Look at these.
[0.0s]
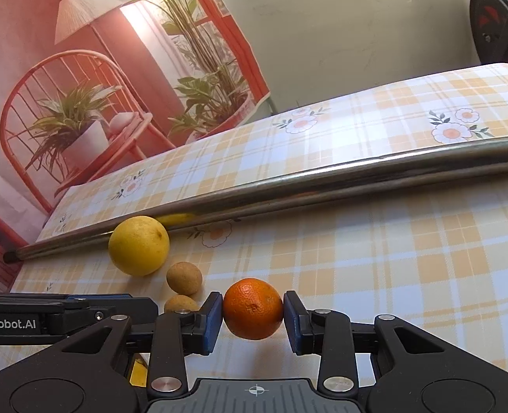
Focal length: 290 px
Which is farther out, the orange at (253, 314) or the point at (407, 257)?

The point at (407, 257).

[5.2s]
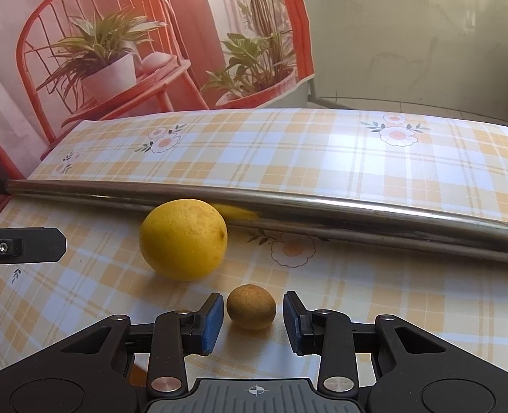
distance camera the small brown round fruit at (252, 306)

15.6 centimeters.

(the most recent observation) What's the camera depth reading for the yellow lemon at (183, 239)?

17.3 centimeters.

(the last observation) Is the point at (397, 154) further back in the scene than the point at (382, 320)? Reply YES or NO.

YES.

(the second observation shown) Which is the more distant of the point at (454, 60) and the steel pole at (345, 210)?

The point at (454, 60).

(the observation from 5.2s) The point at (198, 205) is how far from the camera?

18.5 centimeters.

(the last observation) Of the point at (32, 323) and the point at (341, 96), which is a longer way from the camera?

The point at (341, 96).

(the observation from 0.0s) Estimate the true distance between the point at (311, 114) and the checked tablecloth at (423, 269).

24.4 centimeters.

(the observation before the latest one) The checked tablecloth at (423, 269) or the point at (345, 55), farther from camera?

The point at (345, 55).

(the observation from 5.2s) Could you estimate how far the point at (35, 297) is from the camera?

22.8 centimeters.

